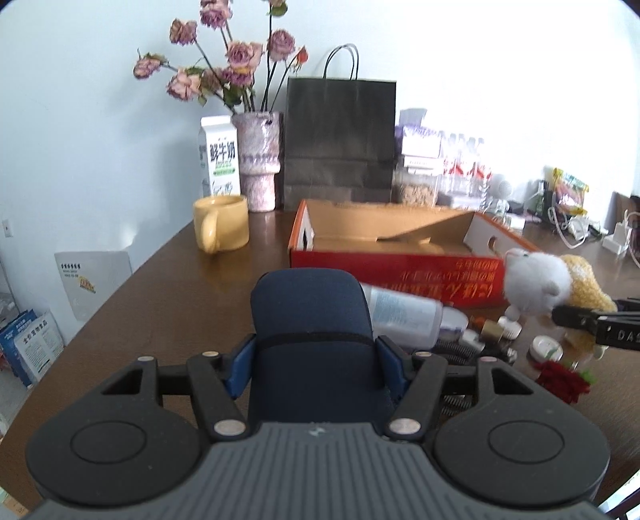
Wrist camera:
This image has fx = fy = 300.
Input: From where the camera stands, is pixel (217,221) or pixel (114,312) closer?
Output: Pixel (114,312).
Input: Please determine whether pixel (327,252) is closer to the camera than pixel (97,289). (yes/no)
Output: Yes.
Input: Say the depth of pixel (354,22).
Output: 574 millimetres.
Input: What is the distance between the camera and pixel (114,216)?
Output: 793 millimetres.
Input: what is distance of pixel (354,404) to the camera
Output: 105 millimetres.
